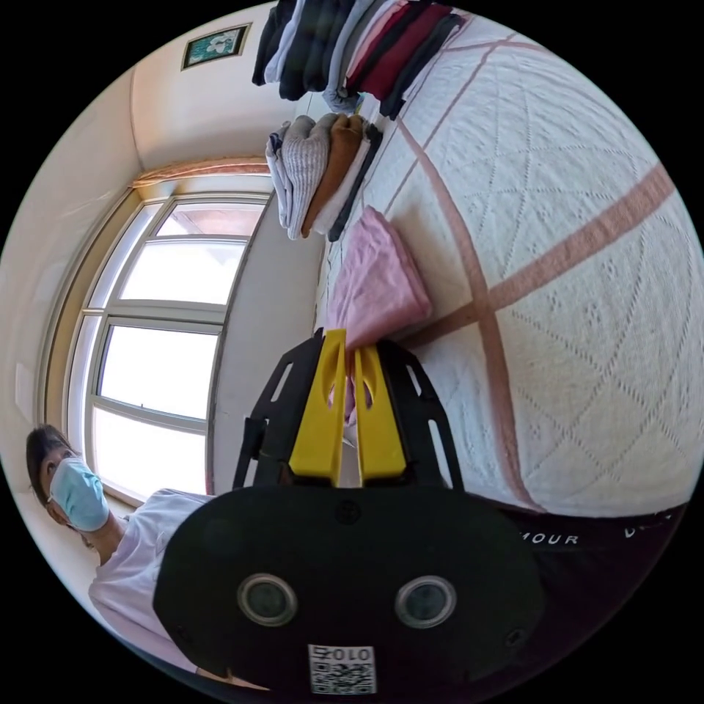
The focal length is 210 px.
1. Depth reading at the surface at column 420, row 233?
0.153 m
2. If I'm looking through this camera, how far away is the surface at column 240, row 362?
1.042 m
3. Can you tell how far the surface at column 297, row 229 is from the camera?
0.541 m
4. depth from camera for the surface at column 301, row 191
0.414 m
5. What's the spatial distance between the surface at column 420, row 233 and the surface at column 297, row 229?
0.534 m
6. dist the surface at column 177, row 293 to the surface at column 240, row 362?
0.901 m
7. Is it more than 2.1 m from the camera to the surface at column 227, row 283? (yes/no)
no
